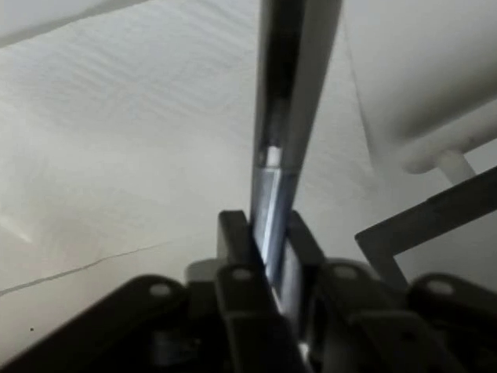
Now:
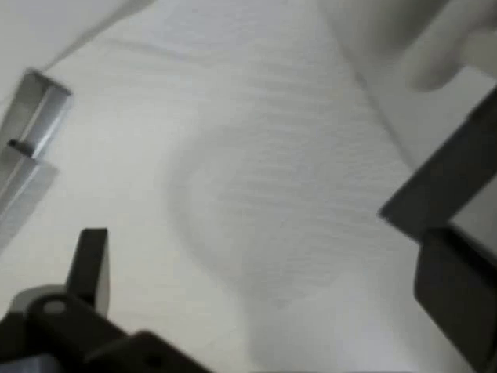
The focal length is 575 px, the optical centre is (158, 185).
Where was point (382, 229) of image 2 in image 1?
[345, 250]
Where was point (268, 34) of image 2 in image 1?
[326, 99]
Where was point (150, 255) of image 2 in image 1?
[188, 213]
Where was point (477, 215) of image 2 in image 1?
[409, 263]
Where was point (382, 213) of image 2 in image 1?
[355, 236]
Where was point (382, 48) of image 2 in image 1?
[392, 135]
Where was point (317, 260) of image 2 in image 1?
hidden
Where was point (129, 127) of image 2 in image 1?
[213, 124]
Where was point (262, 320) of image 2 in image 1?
hidden
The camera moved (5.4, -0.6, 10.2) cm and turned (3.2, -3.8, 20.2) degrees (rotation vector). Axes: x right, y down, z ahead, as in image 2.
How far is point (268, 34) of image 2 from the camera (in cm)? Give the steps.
Match in image 1: (326, 99)
Lens distortion: small
Without the rotation = (326, 99) rotated by (-3.2, 3.8, -20.2) degrees = (330, 70)
Parallax in x = 330 - 268 = 62 px
Pixels from centre = 330 - 158 = 172 px
Depth = (focal length * move right - pixels from centre * move ahead) / parallax = (575 * 5.4 - 172 * 10.2) / 62 = (3105 - 1754.4) / 62 = 1350.6 / 62 = 21.8 cm
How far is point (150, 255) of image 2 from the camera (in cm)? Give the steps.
Match in image 1: (188, 213)
Lens distortion: small
Without the rotation = (188, 213) rotated by (-3.2, 3.8, -20.2) degrees = (239, 226)
Parallax in x = 239 - 150 = 89 px
Pixels from centre = 239 - 158 = 81 px
Depth = (focal length * move right - pixels from centre * move ahead) / parallax = (575 * 5.4 - 81 * 10.2) / 89 = (3105 - 826.2) / 89 = 2278.8 / 89 = 25.6 cm
